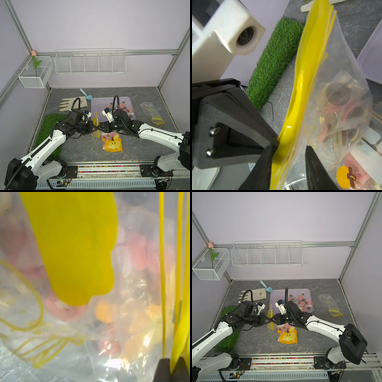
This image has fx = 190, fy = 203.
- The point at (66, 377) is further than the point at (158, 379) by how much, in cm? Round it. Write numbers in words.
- eighteen centimetres
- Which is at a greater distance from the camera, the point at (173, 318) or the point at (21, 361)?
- the point at (21, 361)
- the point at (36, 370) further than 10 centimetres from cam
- yes
